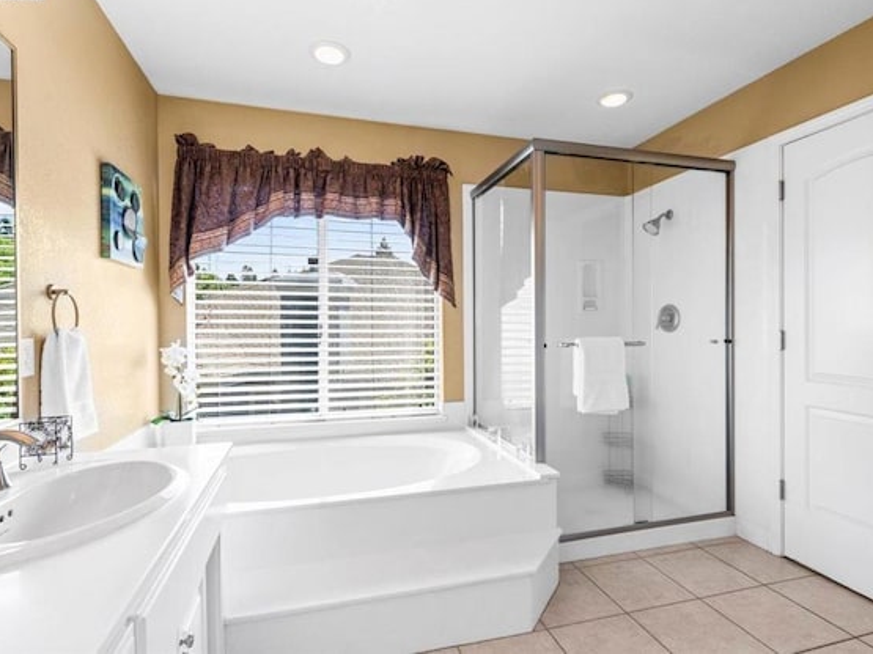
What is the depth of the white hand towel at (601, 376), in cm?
252.0
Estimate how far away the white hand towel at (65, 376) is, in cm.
157.7
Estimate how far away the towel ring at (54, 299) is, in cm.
162.5
